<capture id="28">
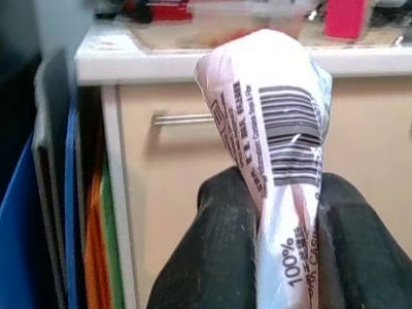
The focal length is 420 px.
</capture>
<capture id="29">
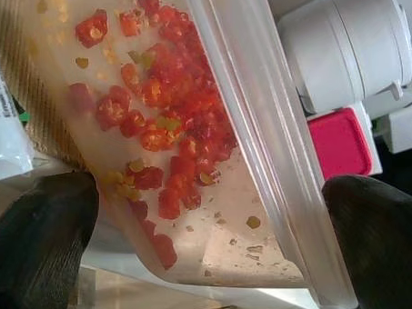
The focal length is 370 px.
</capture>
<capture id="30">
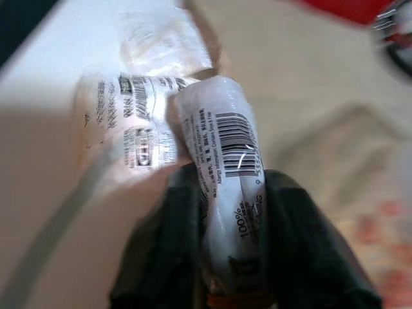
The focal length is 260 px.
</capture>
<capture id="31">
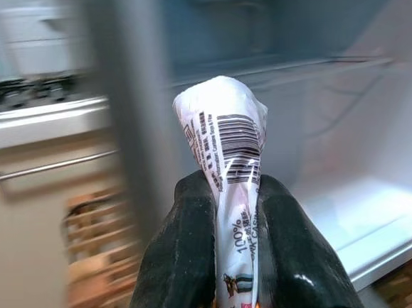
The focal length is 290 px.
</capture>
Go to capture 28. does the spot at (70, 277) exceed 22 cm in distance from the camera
yes
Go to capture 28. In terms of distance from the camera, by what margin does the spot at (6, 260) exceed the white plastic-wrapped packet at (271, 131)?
approximately 38.8 cm
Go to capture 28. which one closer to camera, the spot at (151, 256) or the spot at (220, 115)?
the spot at (220, 115)
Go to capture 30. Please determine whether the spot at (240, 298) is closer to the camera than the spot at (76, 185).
yes
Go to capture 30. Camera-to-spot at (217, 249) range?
approximately 7.1 cm
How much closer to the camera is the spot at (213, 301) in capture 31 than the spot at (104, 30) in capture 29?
5.0 cm
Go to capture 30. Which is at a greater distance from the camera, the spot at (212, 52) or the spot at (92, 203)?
the spot at (212, 52)
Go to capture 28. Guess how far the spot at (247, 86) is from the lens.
approximately 8.6 cm
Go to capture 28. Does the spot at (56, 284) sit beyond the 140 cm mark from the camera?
no
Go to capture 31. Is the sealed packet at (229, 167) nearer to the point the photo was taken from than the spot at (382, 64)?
yes
